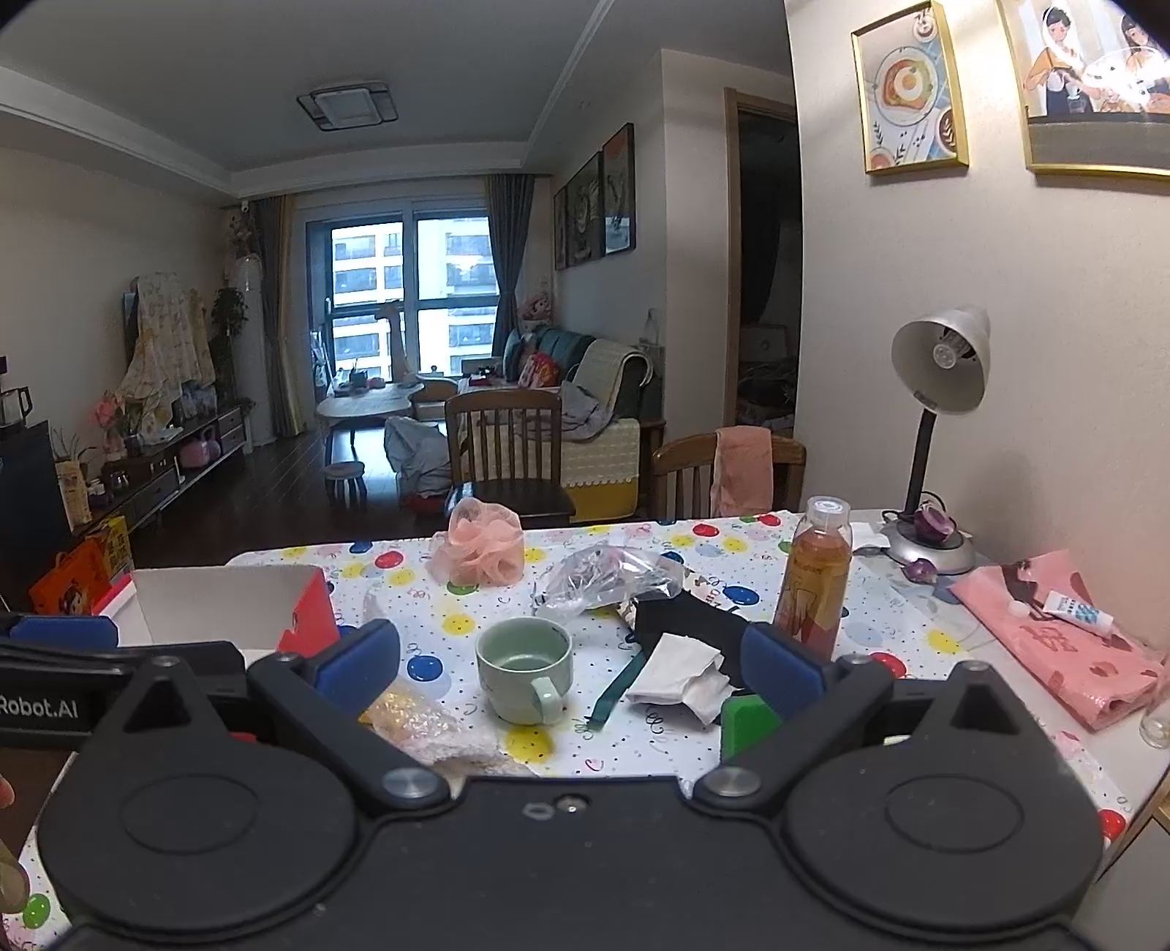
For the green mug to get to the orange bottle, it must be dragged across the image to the right.
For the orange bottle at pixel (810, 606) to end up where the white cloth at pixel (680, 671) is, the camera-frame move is 128 millimetres to the left, 58 millimetres down and 2 millimetres forward.
